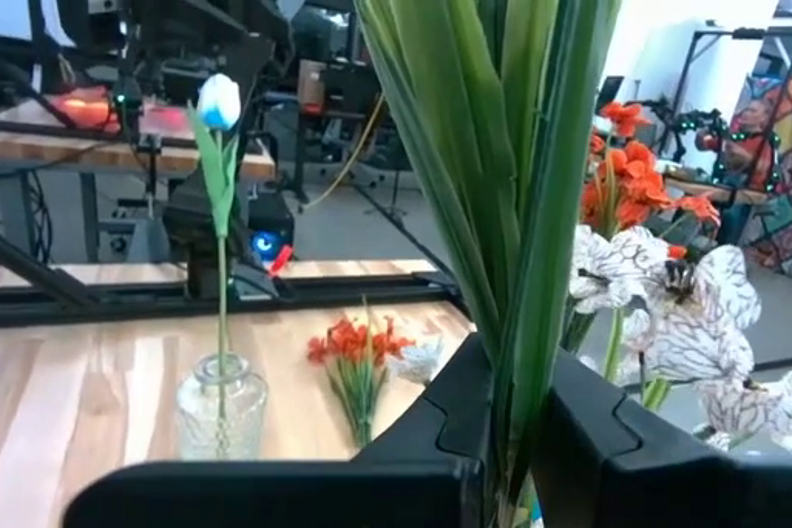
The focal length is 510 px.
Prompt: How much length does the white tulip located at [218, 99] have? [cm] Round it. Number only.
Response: 5

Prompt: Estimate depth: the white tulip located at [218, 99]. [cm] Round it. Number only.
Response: 42

